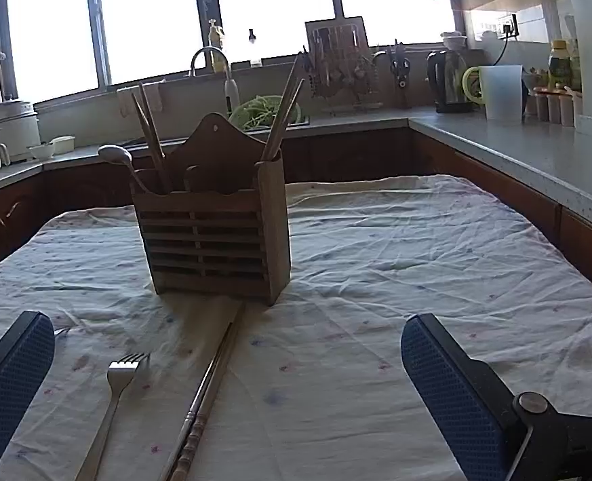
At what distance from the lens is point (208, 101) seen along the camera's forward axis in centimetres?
185.6

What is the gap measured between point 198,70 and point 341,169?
37.52 inches

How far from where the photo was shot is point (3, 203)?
3.974 ft

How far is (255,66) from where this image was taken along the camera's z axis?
1824 mm

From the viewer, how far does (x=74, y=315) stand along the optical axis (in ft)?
1.302

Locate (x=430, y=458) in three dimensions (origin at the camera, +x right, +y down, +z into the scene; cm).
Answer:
(8.2, 12.6, 21.0)

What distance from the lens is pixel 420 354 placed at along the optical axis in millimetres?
104

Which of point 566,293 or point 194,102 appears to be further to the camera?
point 194,102

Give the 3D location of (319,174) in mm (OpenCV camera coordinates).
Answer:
(84, -227, 1433)

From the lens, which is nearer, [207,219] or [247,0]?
[207,219]

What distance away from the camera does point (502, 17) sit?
1.440 m

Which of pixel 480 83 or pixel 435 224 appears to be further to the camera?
pixel 480 83

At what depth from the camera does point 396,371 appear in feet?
0.961

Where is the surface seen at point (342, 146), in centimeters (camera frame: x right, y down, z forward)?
(16.2, -31.6, 139.6)

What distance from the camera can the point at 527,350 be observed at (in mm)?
281

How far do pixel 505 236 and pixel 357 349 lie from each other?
27.0 centimetres

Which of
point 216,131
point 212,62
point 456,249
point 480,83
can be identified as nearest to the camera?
point 216,131

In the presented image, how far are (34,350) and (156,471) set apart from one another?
6.68 inches

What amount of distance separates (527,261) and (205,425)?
1.164 feet

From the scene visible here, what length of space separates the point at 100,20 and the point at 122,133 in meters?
0.710

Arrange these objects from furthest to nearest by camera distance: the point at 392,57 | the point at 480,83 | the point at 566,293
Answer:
the point at 392,57 → the point at 480,83 → the point at 566,293

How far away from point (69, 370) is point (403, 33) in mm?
2096

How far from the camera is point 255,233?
1.267 feet
